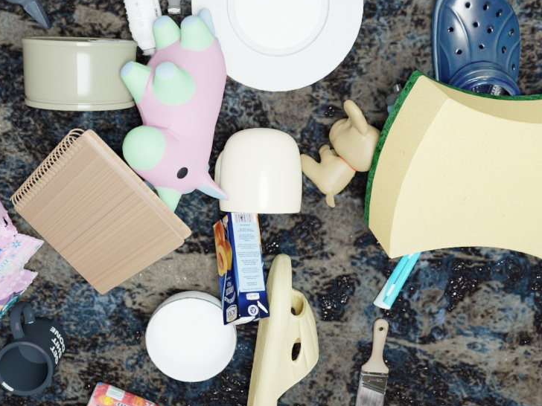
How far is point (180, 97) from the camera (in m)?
0.723
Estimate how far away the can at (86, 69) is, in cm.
77.8
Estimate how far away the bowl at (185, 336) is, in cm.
87.3
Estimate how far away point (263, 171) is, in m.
0.778
